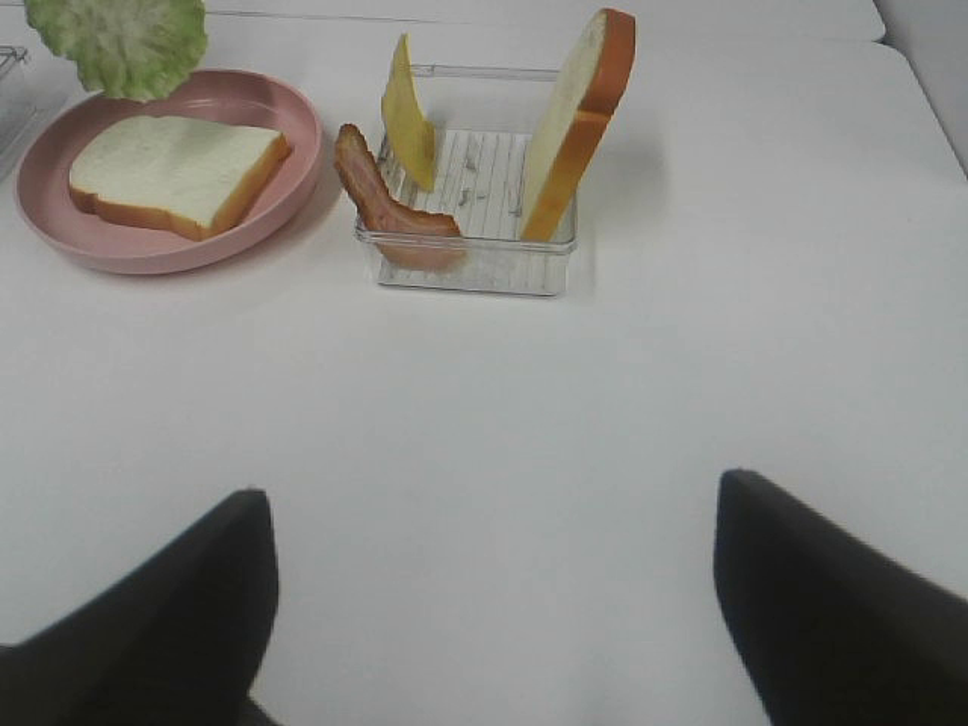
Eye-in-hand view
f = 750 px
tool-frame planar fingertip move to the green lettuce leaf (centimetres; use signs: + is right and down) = -20, -7
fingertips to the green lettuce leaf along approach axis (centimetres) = 40
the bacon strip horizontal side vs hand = left
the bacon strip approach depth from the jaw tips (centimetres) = 35
